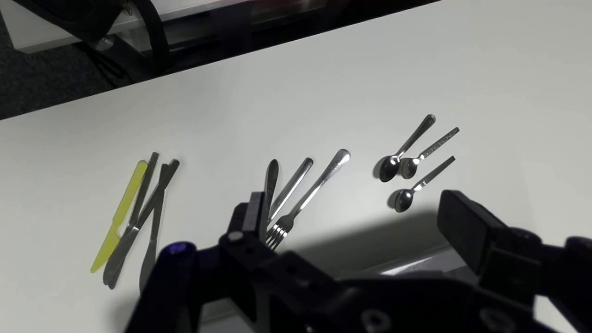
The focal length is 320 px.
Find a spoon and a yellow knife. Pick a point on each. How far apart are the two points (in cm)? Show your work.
Spoon: pixel (389, 168), depth ≈ 49.5 cm
Yellow knife: pixel (112, 239), depth ≈ 47.0 cm
Gap in the image plane ≈ 43.3 cm
Depth gap = 49.5 - 47.0 = 2.5 cm
Total distance = √(gap in the image plane² + depth gap²) = √(43.3² + 2.5²) = 43.4 cm
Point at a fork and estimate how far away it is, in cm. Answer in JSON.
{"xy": [282, 227], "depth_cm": 49.4}
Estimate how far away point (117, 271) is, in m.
0.474
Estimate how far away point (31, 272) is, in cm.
46.2
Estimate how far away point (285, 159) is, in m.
0.489
